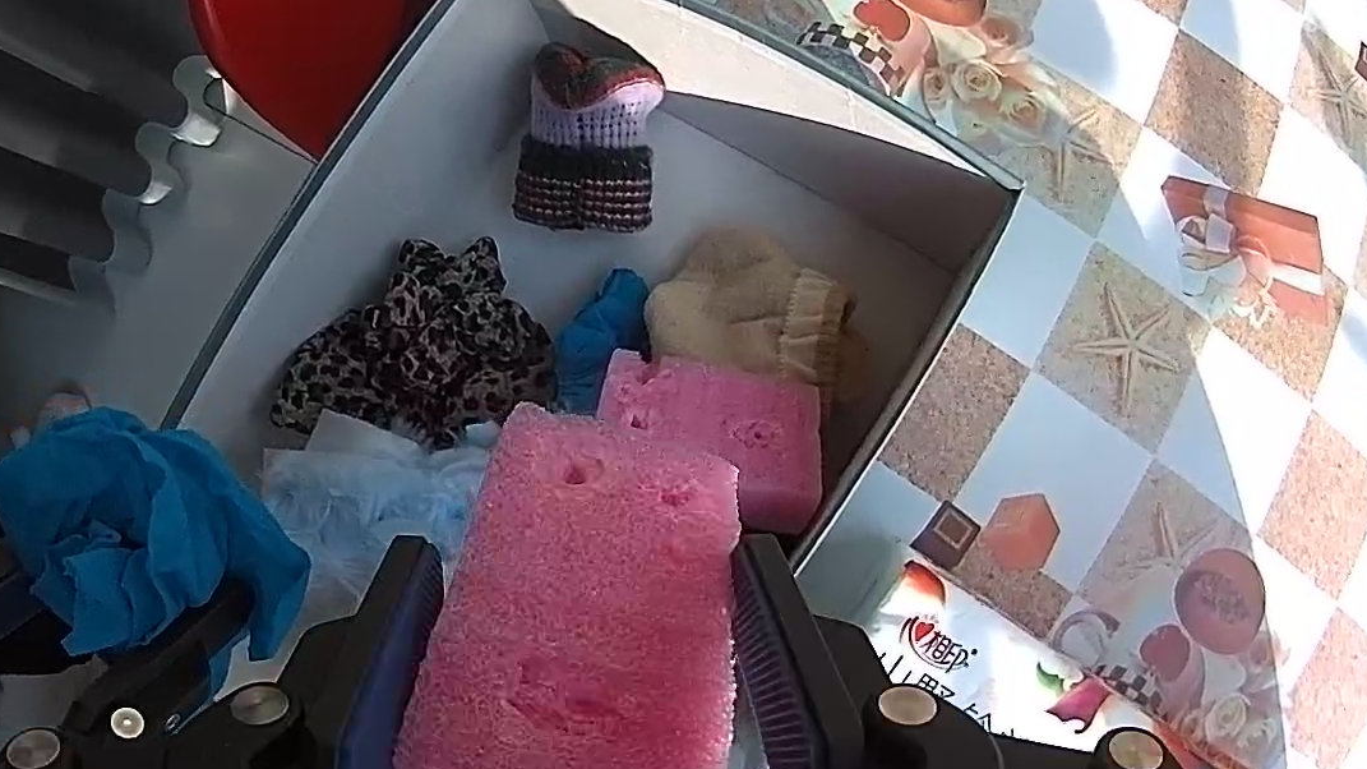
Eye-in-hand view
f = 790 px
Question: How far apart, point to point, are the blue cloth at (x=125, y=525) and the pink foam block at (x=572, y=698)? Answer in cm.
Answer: About 10.4 cm, straight-line.

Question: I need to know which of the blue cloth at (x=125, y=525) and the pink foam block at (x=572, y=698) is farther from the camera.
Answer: The blue cloth, by depth.

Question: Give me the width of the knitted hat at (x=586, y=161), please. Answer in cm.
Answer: Something like 4.7 cm.

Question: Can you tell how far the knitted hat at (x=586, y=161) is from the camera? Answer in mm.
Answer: 291 mm, roughly.

